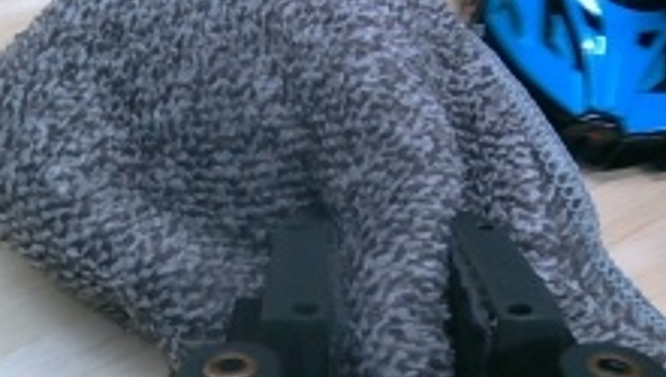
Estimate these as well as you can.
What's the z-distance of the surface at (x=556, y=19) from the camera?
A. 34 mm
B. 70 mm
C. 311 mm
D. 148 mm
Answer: D
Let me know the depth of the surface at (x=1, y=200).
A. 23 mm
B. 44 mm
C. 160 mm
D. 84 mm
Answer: D
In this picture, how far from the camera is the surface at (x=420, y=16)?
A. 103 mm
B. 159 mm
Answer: A
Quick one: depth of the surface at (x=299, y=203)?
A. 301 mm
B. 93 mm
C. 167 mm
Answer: B
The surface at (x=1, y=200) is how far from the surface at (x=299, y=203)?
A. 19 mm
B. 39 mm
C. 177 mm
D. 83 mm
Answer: B
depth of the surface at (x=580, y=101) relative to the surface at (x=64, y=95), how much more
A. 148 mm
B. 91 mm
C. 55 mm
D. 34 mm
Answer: C
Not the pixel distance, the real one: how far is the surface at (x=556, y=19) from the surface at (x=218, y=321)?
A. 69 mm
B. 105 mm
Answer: B
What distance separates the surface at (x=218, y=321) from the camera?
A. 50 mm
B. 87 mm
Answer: B
